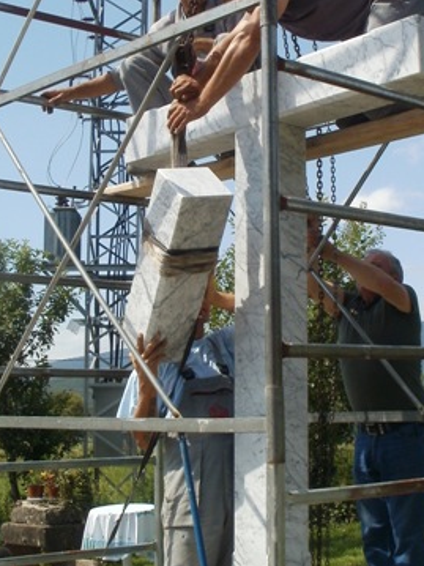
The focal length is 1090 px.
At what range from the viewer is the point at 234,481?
4.56m

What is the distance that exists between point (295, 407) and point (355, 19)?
159 centimetres

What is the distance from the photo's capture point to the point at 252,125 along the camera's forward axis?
4.39 m

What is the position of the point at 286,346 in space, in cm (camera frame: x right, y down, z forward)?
(23, 20, 345)

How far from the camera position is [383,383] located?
513 cm

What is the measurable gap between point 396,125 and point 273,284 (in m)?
1.43

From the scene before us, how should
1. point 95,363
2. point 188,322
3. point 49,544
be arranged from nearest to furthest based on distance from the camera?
point 188,322 < point 49,544 < point 95,363

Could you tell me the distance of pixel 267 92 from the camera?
343 cm

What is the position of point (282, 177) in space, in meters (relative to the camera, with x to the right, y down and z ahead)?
(0.29, -0.44, 4.47)

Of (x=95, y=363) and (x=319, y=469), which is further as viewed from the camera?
(x=95, y=363)

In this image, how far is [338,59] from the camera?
4013mm

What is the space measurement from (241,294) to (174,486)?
106 centimetres

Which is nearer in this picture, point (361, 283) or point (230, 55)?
point (230, 55)

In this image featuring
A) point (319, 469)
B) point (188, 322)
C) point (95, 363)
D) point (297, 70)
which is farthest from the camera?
point (95, 363)

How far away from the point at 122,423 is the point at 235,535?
775 millimetres

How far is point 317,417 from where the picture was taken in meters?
4.78

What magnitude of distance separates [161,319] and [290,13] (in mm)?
1353

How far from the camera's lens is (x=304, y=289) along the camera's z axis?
438 cm

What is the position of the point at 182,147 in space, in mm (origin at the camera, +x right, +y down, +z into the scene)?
(-119, -537, 4295)

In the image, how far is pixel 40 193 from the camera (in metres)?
5.38

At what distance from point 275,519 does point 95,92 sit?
2.79 meters

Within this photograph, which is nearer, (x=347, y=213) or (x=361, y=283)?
(x=347, y=213)

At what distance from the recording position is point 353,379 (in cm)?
513
